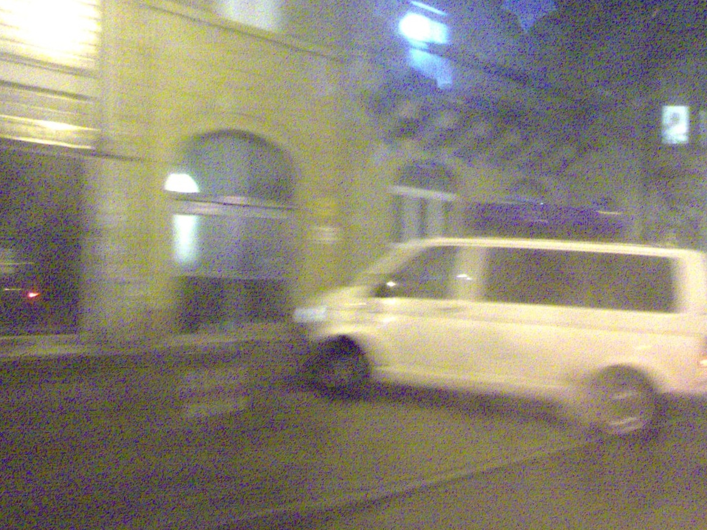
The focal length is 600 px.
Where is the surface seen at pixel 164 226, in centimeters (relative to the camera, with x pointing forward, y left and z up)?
(1034, 309, 61)

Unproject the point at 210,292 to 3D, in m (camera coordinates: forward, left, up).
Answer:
(11.02, 2.52, -0.48)

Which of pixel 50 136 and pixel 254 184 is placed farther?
pixel 254 184

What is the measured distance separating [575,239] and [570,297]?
0.63 meters

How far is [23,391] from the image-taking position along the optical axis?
6.84 meters

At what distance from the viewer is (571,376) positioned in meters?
5.92

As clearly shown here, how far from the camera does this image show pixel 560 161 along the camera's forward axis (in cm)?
1487

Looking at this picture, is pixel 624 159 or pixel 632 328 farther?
pixel 624 159

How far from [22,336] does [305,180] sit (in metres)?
5.28

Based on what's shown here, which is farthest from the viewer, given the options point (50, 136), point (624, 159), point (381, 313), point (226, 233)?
point (624, 159)

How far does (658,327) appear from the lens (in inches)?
224

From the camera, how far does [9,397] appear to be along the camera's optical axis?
6.68 m

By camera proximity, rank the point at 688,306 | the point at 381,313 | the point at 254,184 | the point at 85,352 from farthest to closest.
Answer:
1. the point at 254,184
2. the point at 85,352
3. the point at 381,313
4. the point at 688,306

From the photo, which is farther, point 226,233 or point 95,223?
point 226,233

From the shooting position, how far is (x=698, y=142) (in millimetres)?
18224

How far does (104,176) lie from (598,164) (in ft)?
43.0

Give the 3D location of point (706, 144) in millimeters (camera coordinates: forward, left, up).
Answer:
(18262, -11206, 3691)

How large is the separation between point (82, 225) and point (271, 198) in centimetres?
324

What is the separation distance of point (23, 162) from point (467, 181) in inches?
333

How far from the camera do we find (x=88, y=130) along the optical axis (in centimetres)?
1001

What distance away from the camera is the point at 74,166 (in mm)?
9869

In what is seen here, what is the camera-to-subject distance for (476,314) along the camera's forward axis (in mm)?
6316

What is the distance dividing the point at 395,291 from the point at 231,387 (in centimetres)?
221
